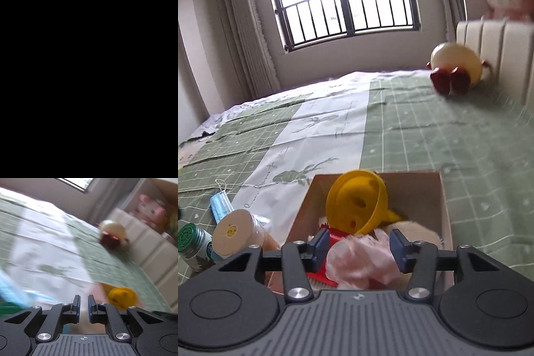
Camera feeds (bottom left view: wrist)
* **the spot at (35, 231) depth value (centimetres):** 56.1
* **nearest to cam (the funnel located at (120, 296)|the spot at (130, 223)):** funnel located at (120, 296)
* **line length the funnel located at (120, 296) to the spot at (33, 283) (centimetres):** 26.6
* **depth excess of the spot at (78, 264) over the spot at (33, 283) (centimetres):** 21.7
